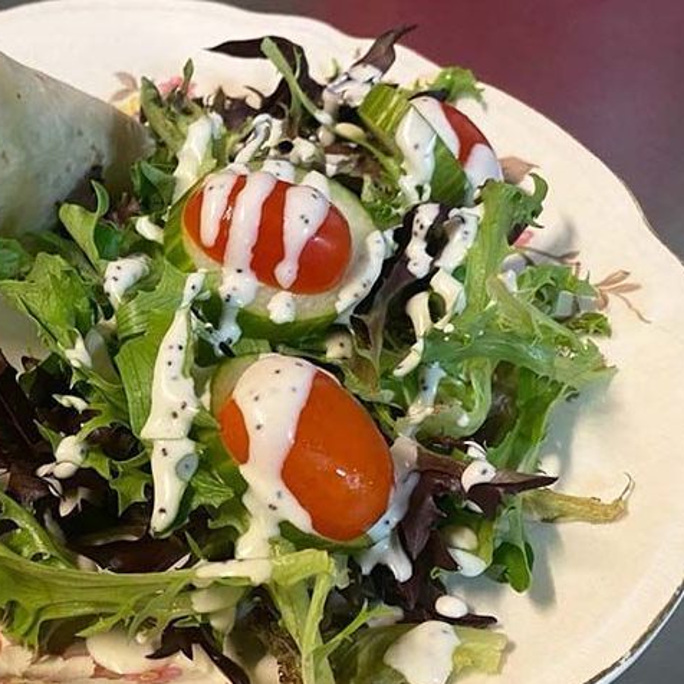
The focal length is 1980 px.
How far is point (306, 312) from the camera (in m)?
0.378
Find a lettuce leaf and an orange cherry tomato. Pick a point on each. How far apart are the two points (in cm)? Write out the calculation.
Lettuce leaf: at (387, 680), depth ≈ 35.3 cm
Orange cherry tomato: at (328, 460), depth ≈ 34.4 cm
Gap across the image ≈ 4.1 cm
Depth gap = 35.3 - 34.4 = 0.9 cm
Total distance = sqrt(gap across the image^2 + depth gap^2) = sqrt(4.1^2 + 0.9^2) = 4.2 cm
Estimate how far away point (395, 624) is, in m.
0.364
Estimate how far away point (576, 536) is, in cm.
37.7
